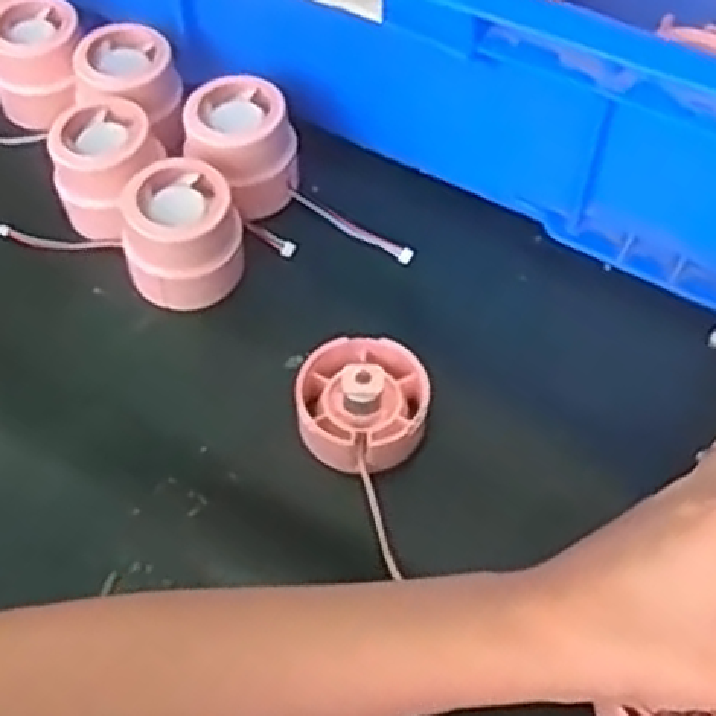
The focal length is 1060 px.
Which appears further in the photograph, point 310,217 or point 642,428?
point 310,217

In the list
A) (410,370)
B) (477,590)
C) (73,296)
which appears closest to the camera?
(477,590)

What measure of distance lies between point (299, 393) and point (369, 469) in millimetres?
44

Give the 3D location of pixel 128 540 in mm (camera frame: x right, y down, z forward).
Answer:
(-93, 74, 422)

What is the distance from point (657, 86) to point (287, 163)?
175mm

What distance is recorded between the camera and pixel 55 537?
431mm

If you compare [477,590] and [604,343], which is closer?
[477,590]

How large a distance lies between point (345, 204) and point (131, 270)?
0.367ft

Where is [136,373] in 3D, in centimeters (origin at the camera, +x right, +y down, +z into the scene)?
(-10.1, 0.7, 47.5)

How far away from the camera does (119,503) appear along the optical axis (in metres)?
0.434

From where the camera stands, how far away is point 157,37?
0.525 meters

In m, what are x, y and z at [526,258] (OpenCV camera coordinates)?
(0.079, -0.047, 0.511)

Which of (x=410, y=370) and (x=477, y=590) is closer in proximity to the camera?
(x=477, y=590)

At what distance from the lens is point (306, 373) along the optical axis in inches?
17.68

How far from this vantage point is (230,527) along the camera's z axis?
1.402 ft

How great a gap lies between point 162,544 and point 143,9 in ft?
1.054

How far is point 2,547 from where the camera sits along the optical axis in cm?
43.2

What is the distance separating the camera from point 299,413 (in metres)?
0.443

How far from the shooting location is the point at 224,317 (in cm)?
49.3

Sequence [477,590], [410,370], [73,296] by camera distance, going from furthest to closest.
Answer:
1. [73,296]
2. [410,370]
3. [477,590]

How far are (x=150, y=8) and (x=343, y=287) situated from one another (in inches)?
8.49

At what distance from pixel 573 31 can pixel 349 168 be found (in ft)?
0.484

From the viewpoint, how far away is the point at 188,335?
48.6 centimetres
